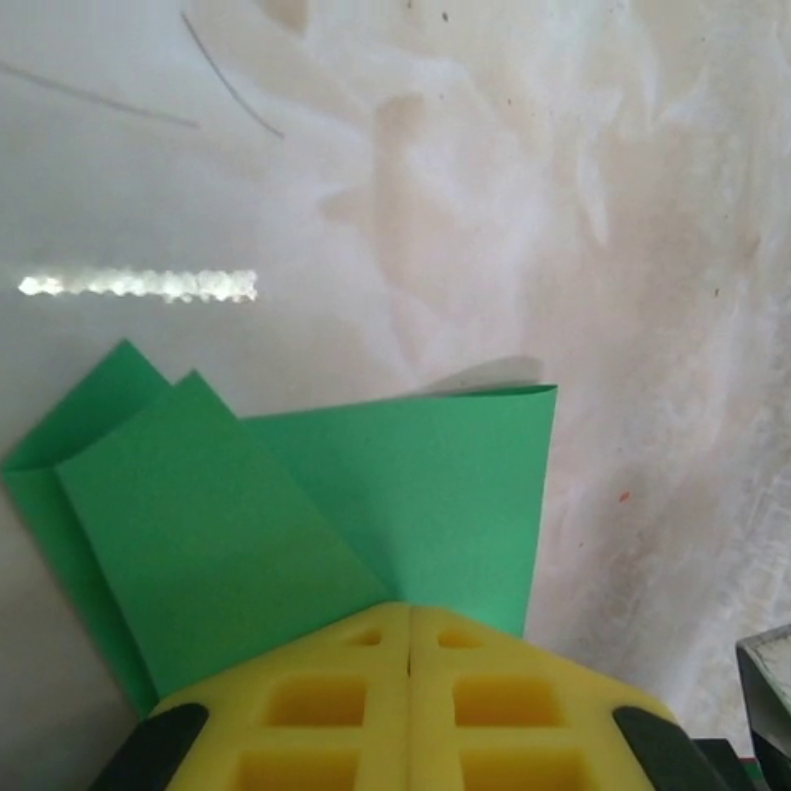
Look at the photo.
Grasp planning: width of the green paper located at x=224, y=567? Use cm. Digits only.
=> 2.1
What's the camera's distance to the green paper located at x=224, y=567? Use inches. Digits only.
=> 2.7
